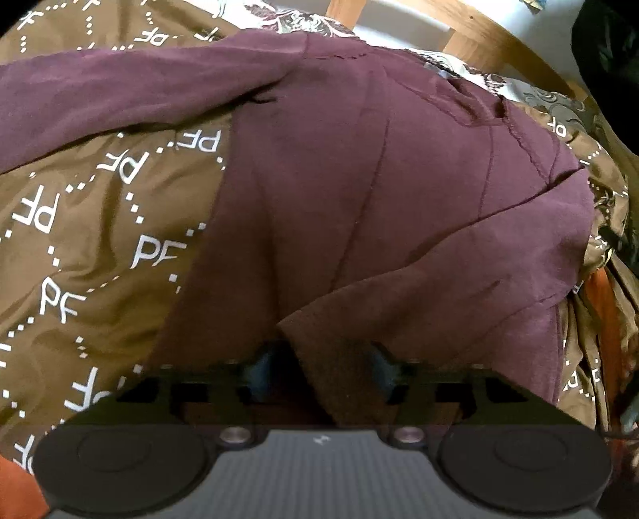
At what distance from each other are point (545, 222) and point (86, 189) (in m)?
0.385

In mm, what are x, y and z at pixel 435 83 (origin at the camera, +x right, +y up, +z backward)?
(130, 227, -277)

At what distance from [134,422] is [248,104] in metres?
0.227

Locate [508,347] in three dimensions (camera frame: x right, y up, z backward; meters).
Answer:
(0.137, -0.052, -0.188)

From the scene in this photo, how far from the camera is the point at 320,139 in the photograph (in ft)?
0.680

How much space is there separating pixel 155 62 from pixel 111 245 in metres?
0.138

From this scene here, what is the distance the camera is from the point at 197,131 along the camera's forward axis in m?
0.190

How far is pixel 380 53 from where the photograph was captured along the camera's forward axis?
0.857 feet

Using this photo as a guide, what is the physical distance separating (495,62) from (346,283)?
483 millimetres

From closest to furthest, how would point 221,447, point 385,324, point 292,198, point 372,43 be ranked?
point 221,447 → point 385,324 → point 292,198 → point 372,43

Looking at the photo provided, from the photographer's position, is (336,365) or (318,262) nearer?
(336,365)

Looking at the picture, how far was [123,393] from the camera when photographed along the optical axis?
2.76 inches

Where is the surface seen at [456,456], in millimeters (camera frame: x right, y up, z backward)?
(27, -37, -49)

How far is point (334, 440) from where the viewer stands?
0.058 m

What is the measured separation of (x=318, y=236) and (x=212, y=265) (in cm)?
6.7

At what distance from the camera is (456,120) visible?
26.6cm

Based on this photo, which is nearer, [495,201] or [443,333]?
[443,333]

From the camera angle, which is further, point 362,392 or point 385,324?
point 385,324

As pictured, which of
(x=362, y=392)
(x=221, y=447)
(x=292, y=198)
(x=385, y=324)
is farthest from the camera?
(x=292, y=198)

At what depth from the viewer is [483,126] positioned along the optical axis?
270 mm

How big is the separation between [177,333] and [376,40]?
18.46 inches

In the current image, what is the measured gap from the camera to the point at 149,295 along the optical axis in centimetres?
15.3

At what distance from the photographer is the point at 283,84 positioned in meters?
0.208
